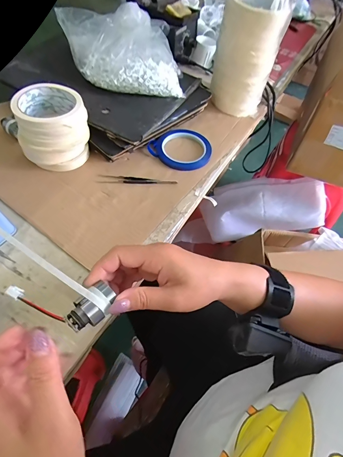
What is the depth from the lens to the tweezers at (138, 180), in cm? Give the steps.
Edges: (99, 177), (177, 182)
True size across the view ≈ 13.2 cm
Size in pixels = √((177 - 99)² + (182 - 177)²) = 78 px
Focal length ≈ 270 px
Distance from the camera = focal length · true size / size in pixels = 270 · 13.2 / 78 = 45.7 cm
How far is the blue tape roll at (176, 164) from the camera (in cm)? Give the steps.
Edges: (147, 144), (210, 156)
True size across the view ≈ 12.0 cm
Size in pixels = √((210 - 147)² + (156 - 144)²) = 64 px
Distance from the camera = focal length · true size / size in pixels = 270 · 12.0 / 64 = 50.6 cm
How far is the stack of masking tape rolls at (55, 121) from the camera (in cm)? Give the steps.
Edges: (49, 83), (49, 170)
True size across the view ≈ 14.2 cm
Size in pixels = 170 - 83 = 87 px
Distance from the camera = focal length · true size / size in pixels = 270 · 14.2 / 87 = 44.1 cm
